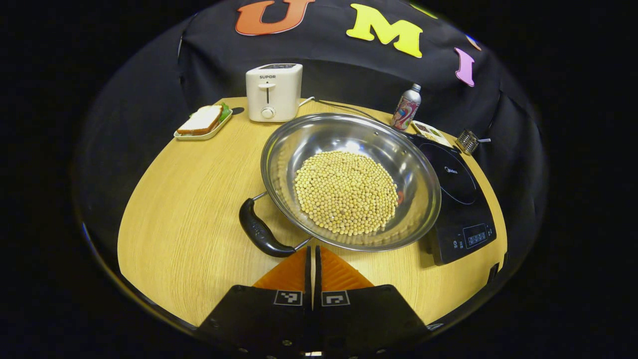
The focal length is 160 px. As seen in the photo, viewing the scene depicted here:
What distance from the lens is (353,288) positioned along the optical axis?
75 mm

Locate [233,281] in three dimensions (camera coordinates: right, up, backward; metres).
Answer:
(-0.105, -0.139, -0.140)

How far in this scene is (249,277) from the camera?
0.149 m

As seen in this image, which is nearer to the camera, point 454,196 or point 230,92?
point 454,196

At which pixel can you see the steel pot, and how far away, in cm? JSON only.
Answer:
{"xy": [348, 144], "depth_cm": 30.1}

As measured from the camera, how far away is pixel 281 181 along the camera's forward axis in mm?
214

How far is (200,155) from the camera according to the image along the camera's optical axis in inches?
10.38

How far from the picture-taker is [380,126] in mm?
278

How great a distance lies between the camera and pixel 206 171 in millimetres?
244

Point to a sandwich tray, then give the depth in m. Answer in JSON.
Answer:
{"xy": [202, 122], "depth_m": 0.281}

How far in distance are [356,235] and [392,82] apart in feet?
2.259

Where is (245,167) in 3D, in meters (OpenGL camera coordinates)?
(-0.130, 0.031, -0.263)

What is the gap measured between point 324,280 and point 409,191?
0.216 meters

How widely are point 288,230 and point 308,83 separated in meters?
0.609

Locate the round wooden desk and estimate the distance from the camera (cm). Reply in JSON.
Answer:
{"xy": [189, 220], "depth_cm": 18.0}

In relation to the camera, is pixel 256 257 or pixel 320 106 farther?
pixel 320 106

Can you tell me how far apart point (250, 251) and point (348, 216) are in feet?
0.469

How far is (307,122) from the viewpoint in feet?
0.863

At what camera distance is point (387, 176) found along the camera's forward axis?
27.1cm

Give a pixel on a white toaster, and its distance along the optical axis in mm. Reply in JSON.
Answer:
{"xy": [274, 92], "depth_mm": 289}

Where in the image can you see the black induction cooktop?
(461, 199)

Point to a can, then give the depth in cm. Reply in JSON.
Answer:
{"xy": [406, 107], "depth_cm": 36.3}

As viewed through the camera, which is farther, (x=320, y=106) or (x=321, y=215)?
(x=320, y=106)
